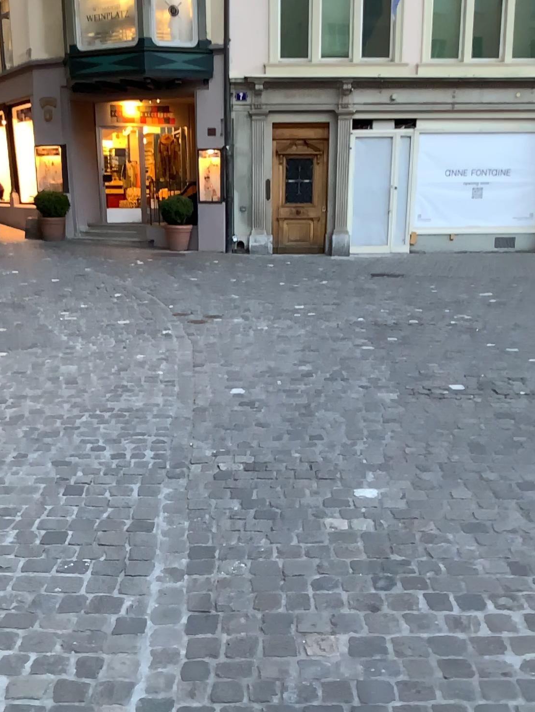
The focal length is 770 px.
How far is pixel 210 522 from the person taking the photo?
9.77 ft

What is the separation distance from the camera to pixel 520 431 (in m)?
4.01

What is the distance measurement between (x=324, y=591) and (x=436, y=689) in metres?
0.56

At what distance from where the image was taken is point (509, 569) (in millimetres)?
2563

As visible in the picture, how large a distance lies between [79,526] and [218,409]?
62.6 inches

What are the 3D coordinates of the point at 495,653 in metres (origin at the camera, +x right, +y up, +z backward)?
(0.62, -0.81, -2.10)

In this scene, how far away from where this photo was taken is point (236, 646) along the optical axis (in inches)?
85.3

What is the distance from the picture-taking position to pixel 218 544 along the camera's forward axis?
110 inches

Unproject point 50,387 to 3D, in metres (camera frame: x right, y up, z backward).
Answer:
(-1.33, -0.20, -4.72)

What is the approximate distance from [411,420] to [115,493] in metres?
1.74

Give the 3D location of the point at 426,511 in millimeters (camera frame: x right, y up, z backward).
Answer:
(623, -613, -3043)

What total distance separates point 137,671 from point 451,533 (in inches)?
51.6

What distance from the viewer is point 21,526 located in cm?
289

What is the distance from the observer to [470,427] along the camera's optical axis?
4081 millimetres

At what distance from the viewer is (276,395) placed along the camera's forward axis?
4.69m

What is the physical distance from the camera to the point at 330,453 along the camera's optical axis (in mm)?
3713
